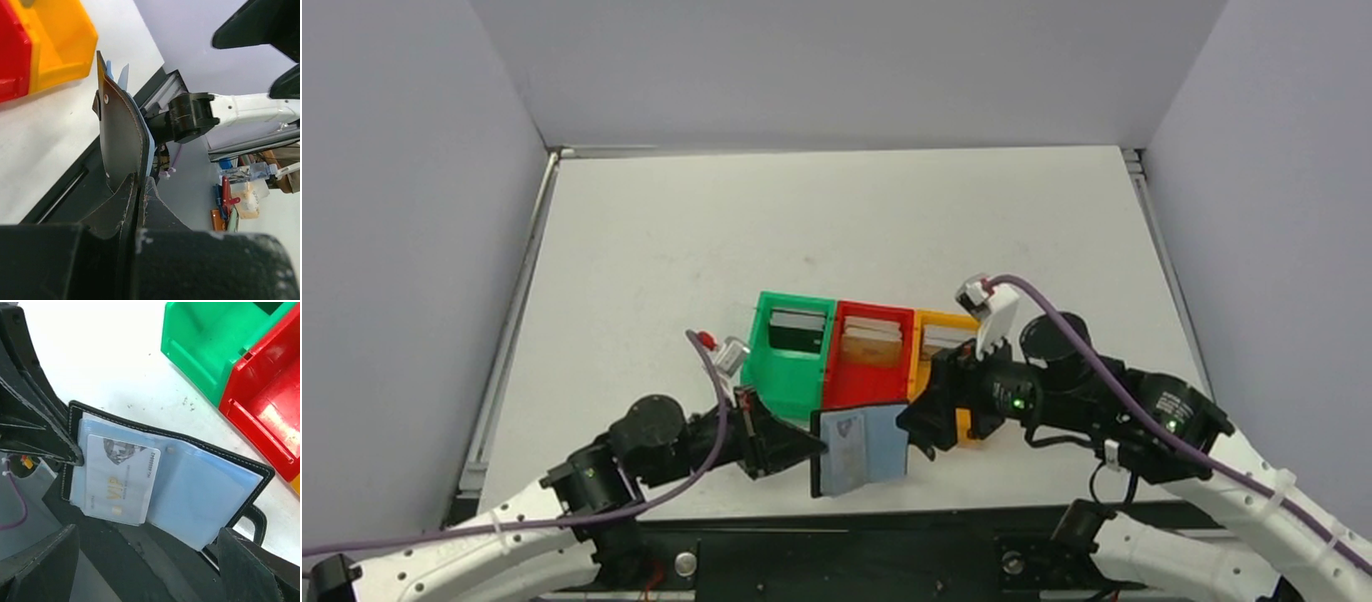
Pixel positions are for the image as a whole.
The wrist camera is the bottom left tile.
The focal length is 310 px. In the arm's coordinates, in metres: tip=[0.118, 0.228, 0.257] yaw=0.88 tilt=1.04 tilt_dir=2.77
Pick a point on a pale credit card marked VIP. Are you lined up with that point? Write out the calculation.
Pale credit card marked VIP: at (119, 479)
Going straight down, the gripper lands at: (252, 525)
Error right in the picture ≈ -0.065 m
Error up in the picture ≈ 0.038 m
Picture right, in the arm's axes = (cos(yaw), sin(yaw)) = (cos(0.88), sin(0.88)) = (0.637, 0.771)
Picture up, in the arm's axes = (-sin(yaw), cos(yaw)) = (-0.771, 0.637)
Move = error right × picture right + error up × picture up = -0.065 × (0.637, 0.771) + 0.038 × (-0.771, 0.637) = (-0.071, -0.026) m
Goal = tip + move = (0.118, 0.228) + (-0.071, -0.026) = (0.047, 0.202) m
Distance to move = √((-0.071)² + (-0.026)²) = 0.076 m
Lined up (within 0.02 m)? 0.076 ≥ 0.02, so no
